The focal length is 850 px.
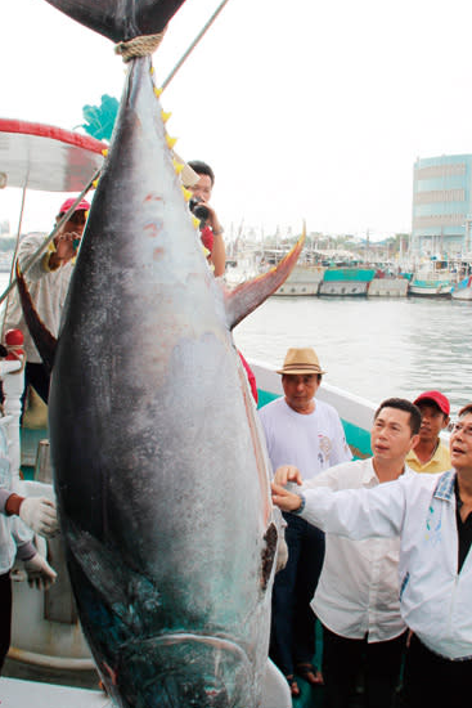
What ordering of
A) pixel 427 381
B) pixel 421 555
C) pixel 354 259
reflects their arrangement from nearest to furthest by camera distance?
pixel 421 555
pixel 427 381
pixel 354 259

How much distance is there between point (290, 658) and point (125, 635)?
273 centimetres

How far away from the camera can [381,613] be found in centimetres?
322

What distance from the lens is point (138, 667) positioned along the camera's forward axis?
1232 mm

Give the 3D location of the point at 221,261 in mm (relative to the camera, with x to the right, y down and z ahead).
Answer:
(-32, -213, 1977)

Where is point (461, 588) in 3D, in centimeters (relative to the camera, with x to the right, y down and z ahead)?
(70, 73, 264)

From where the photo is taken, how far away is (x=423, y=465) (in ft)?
13.1

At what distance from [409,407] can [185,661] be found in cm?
222

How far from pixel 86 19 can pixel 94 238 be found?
402 millimetres

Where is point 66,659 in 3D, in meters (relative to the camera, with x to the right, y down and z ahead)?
(-0.76, 1.36, 3.89)

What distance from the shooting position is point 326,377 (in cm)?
1807

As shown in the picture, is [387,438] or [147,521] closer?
[147,521]

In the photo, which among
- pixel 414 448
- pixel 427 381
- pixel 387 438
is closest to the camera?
pixel 387 438

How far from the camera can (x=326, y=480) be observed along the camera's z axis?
327 centimetres

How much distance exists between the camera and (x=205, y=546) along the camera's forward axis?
1.23 meters

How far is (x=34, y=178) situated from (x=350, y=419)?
102 inches

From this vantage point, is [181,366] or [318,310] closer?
[181,366]

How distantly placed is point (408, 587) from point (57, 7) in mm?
2055

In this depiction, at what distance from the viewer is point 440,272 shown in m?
56.1

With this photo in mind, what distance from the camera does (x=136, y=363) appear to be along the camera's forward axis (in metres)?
1.30

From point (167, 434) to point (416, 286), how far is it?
5274cm

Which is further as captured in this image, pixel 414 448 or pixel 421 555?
pixel 414 448

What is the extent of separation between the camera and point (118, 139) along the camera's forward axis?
1455 mm
